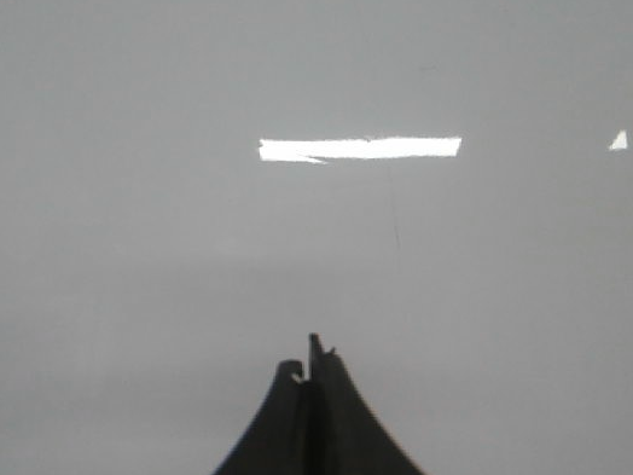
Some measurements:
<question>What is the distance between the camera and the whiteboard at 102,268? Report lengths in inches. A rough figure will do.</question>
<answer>14 inches.</answer>
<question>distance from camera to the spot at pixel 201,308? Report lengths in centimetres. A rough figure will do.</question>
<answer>35 centimetres.</answer>
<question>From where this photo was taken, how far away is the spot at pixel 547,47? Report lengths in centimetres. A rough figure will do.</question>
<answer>34 centimetres.</answer>
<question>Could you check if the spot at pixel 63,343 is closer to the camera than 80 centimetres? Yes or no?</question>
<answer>Yes.</answer>
